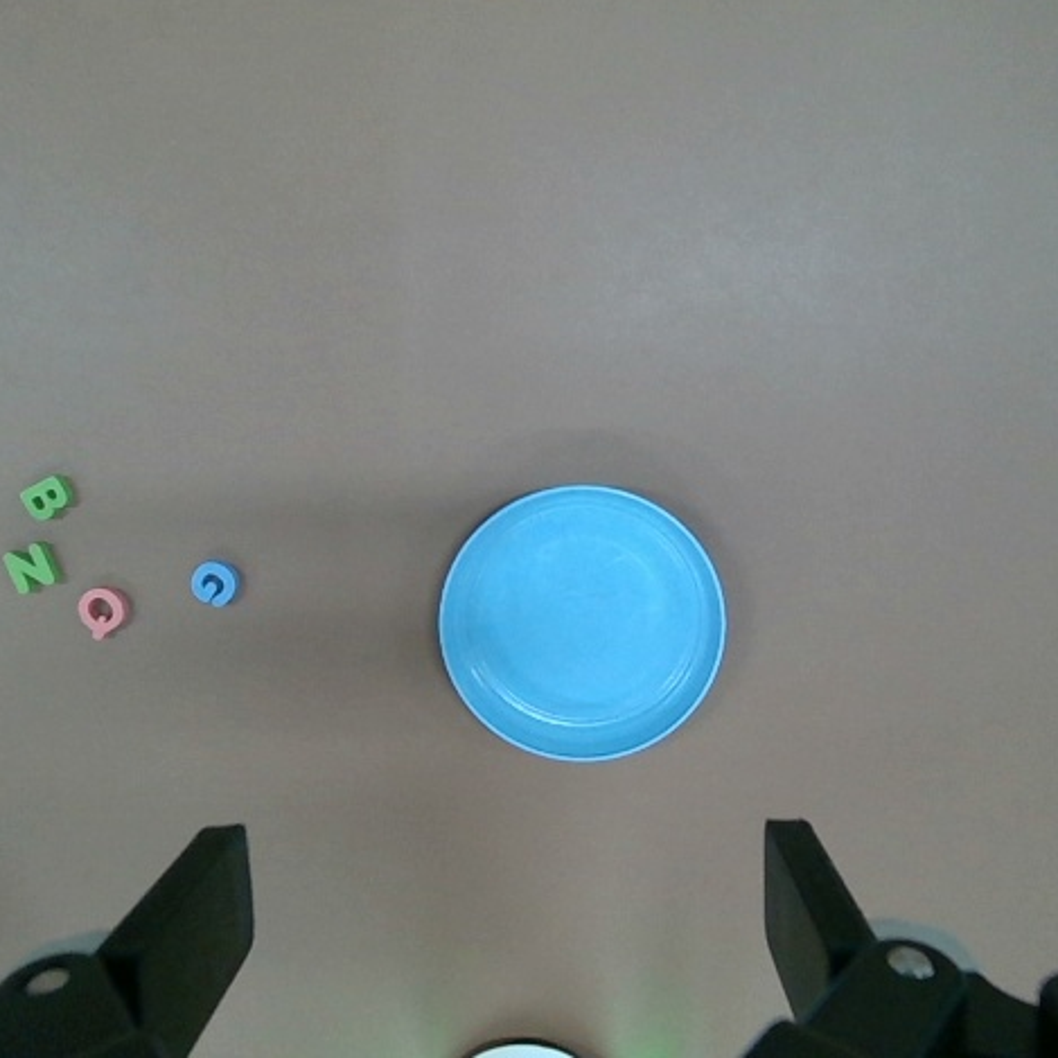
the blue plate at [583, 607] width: 8in
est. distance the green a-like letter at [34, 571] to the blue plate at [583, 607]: 16in
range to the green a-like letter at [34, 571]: 25in
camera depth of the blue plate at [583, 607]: 24in
